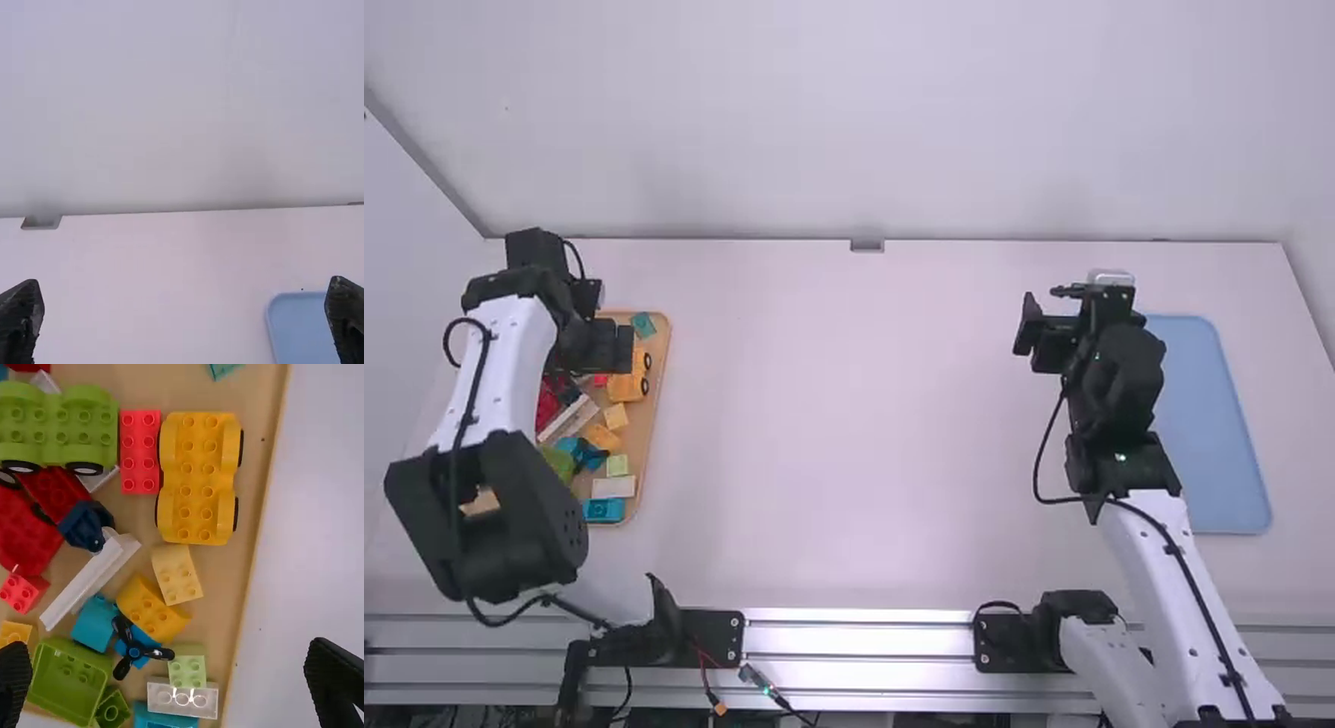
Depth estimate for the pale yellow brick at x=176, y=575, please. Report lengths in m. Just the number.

0.238

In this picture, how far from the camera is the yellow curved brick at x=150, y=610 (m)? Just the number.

0.245

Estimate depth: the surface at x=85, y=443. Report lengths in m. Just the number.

0.214

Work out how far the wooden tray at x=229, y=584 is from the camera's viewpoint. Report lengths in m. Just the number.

0.255

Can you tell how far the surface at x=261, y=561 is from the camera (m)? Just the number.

0.250

